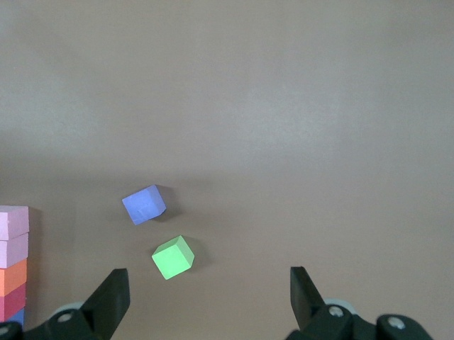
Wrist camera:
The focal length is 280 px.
### What's the z-distance of the green cube located at x=174, y=256 from the camera?
Options: 86.8 in | 22.1 in | 43.8 in | 172.2 in
22.1 in

### how far till the fingertips are even with the purple block located at x=144, y=205
Options: 50.2 in | 8.4 in | 27.7 in | 15.2 in
15.2 in

### Should the TCP slide left or right to align with the green cube located at x=174, y=256?
Options: right | left
left

